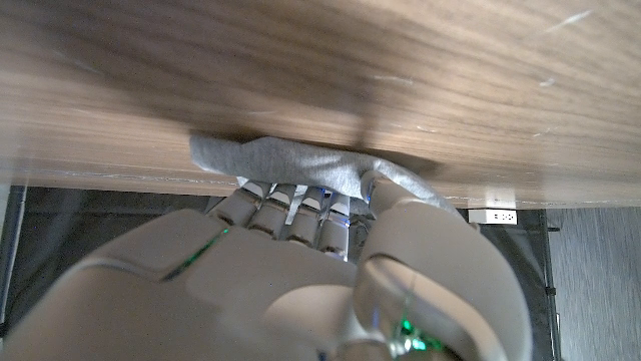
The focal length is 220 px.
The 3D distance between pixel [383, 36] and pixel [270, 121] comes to 0.068 m.
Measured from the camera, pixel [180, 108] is 0.104 m away.
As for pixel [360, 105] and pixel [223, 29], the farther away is pixel [360, 105].
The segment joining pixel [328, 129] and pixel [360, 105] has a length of 0.028 m.
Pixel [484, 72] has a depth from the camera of 0.078 m.
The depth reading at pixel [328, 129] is 0.124 m.
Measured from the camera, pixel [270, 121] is 0.116 m away.
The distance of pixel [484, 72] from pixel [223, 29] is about 0.087 m.
